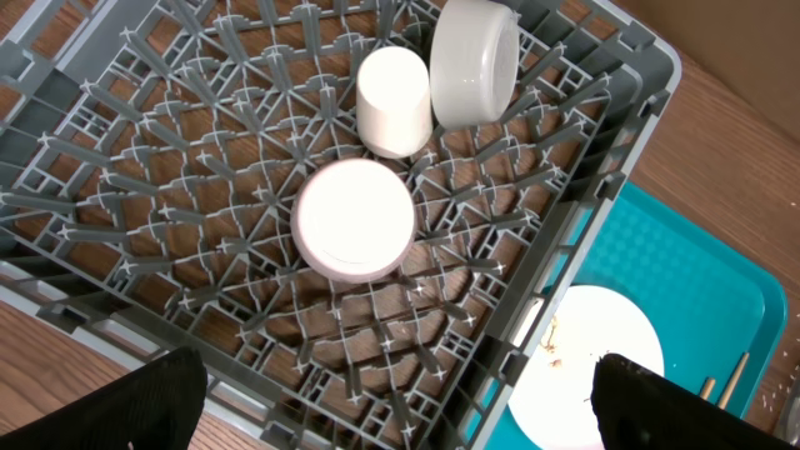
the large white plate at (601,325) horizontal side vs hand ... right
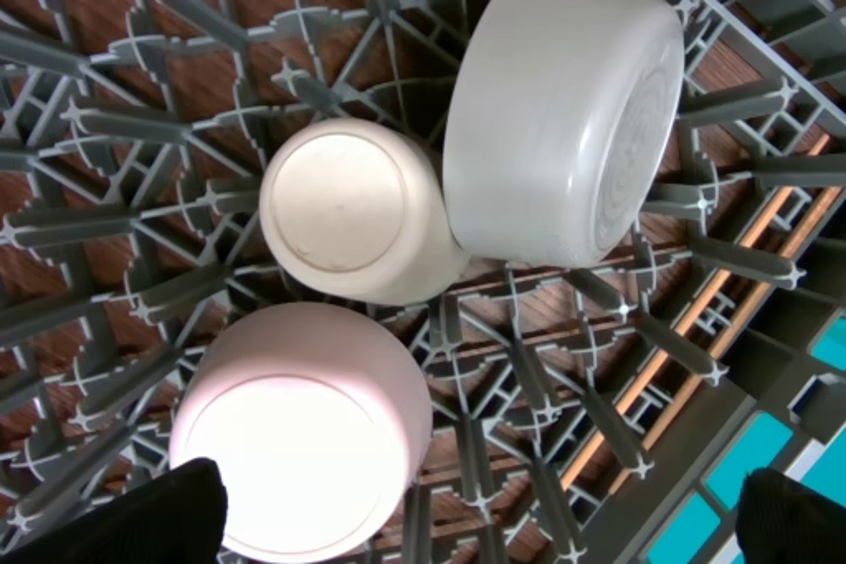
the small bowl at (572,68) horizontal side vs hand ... right
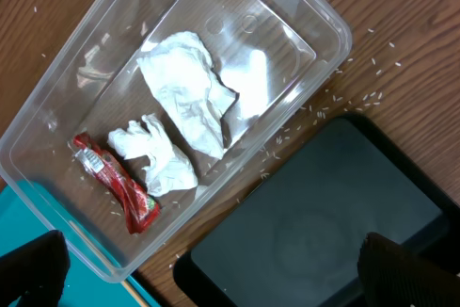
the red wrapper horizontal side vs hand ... left
